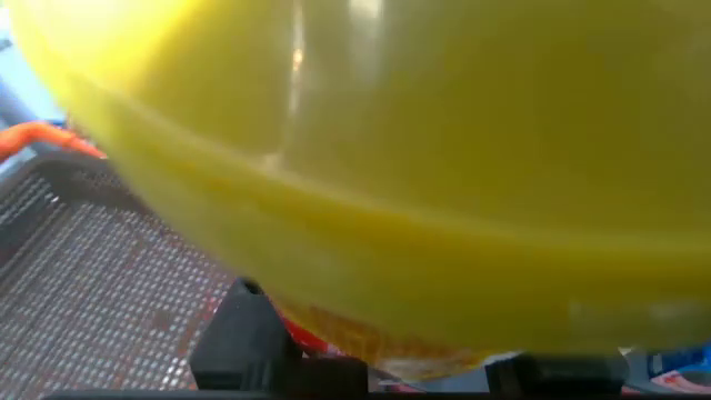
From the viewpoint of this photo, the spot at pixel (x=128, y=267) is 19 inches away.
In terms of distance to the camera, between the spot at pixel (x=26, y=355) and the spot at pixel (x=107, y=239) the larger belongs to the spot at pixel (x=107, y=239).
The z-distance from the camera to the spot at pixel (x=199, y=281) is 18 inches.
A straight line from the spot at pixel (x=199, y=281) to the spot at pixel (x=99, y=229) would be 7 inches long.
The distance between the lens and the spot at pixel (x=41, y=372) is 16 inches.
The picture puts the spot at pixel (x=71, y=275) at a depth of 18 inches.
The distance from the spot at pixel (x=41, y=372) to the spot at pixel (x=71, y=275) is 5 inches.
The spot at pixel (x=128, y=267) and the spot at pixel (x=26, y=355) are 5 inches apart.
